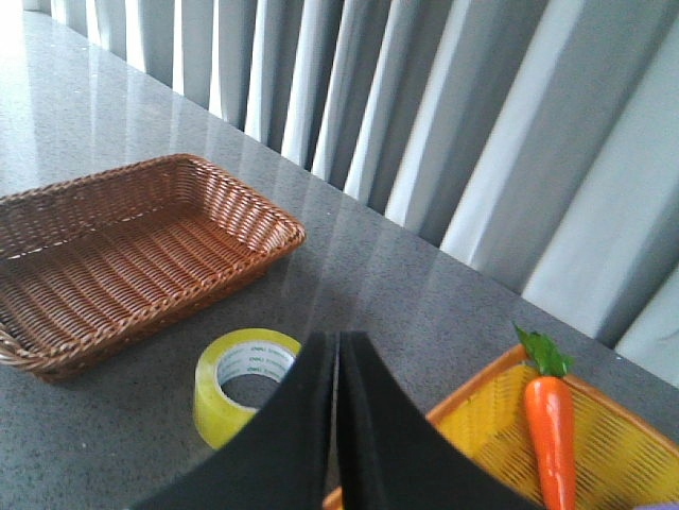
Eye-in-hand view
Determine the distance from the spot at <74, 225> to the spot at <343, 393>. I need it in m. Reply in plain English. Around 0.618 m.
Which is at less depth: the spot at <74, 225> or the spot at <343, 393>? Reply in plain English. The spot at <343, 393>, by the look of it.
how far away is the spot at <660, 50> from the camera in this shot
I need it in m. Reply in plain English. It's roughly 0.535 m from the lens.
Would the spot at <385, 165> be more than 1 m from the camera in this shot? Reply YES or NO. NO
Estimate how far from the lens the spot at <589, 313> is. I need it in m. Reply in plain English. 0.681 m or so.
What's the camera's distance to the spot at <469, 245>? I need it in m. Reply in plain English. It's about 0.769 m away.
Work out how far the spot at <107, 193> is from the camera's viewpoint. I need it in m. Reply in plain English. I'd estimate 0.649 m.
Estimate the distance that separates the spot at <469, 245> and the spot at <107, 193>. I need it in m. Reply in plain English. Somewhere around 0.497 m.
